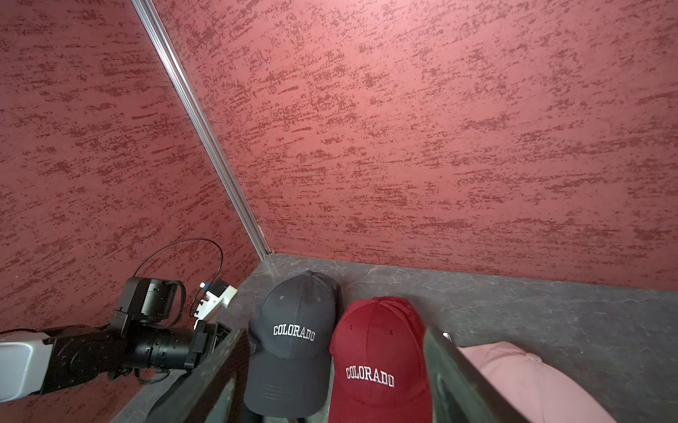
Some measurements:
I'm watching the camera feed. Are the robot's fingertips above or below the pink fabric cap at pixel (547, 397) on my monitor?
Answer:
The robot's fingertips appear above the pink fabric cap at pixel (547, 397) in the photo.
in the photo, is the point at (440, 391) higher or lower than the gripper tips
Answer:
In the photo, the point at (440, 391) appears lower than the gripper tips.
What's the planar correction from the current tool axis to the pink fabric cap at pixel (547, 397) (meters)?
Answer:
Go 0.254m to the right and 0.231m down.
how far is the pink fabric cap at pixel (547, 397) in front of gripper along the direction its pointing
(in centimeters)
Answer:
About 10.0cm, forward only.
